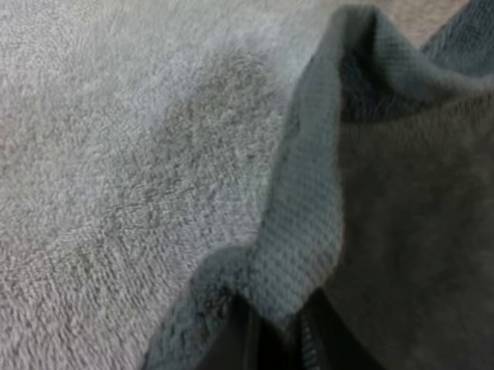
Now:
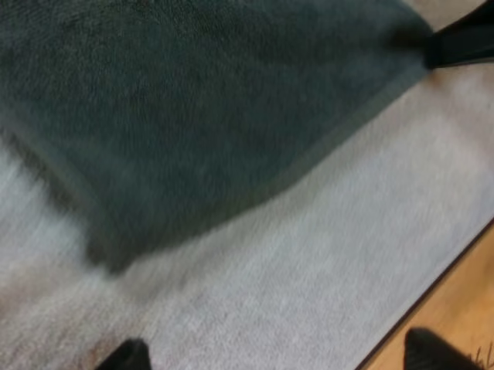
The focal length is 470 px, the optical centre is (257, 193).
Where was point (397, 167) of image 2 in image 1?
out of view
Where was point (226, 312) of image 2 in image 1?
out of view
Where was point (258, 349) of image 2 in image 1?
out of view
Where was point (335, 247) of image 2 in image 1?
out of view
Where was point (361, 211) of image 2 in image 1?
out of view
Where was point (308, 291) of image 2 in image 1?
out of view
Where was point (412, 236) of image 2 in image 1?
out of view
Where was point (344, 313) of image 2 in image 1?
out of view
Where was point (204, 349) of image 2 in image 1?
out of view
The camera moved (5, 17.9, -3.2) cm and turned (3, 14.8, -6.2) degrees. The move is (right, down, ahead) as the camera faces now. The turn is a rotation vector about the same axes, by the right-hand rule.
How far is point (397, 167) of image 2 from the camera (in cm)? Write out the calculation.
In image 1: out of view, so can't triangulate
Estimated depth ≈ 34.5 cm
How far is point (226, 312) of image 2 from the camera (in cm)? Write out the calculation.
In image 1: out of view, so can't triangulate
Estimated depth ≈ 24.9 cm
